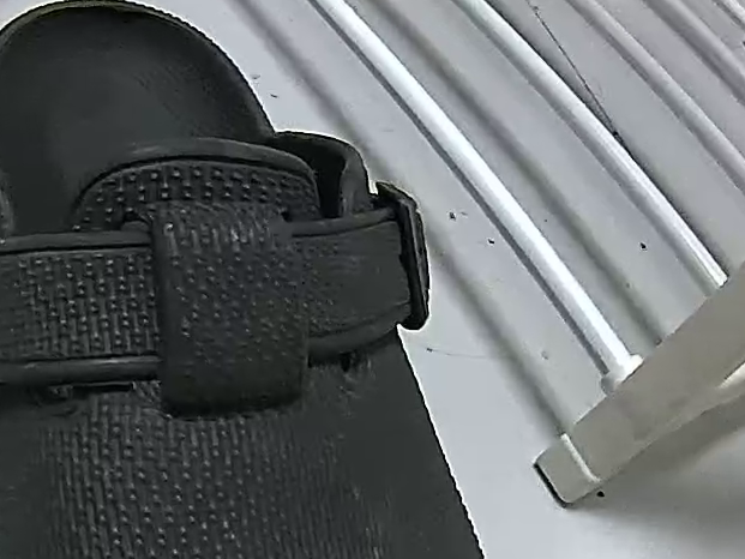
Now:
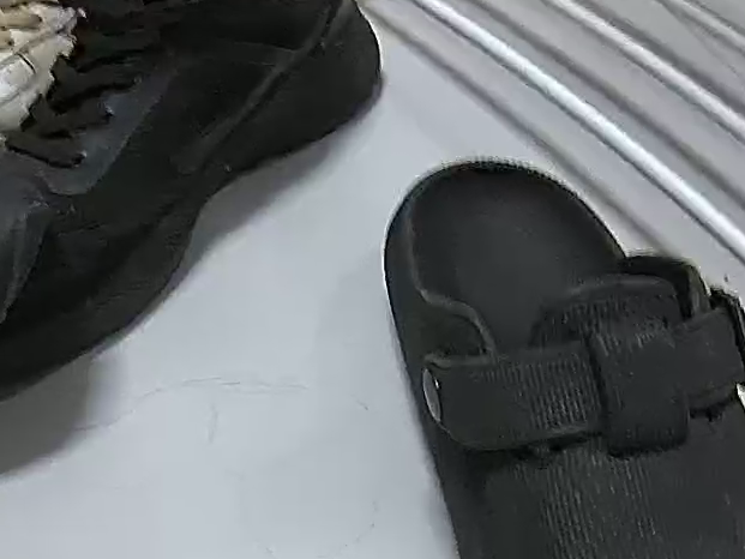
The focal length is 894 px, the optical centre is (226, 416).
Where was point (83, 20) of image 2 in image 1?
out of view
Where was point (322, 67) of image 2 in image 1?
out of view
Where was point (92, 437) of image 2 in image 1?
out of view
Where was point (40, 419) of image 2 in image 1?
out of view
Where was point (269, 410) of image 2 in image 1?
out of view
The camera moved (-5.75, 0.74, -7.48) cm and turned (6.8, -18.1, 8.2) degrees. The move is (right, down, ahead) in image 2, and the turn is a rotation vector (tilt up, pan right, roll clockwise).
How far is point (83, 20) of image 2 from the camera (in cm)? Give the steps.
Match in image 1: out of view, so can't triangulate
Depth ~ 35.9 cm
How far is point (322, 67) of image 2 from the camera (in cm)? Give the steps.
Match in image 1: out of view, so can't triangulate
Depth ~ 40.4 cm
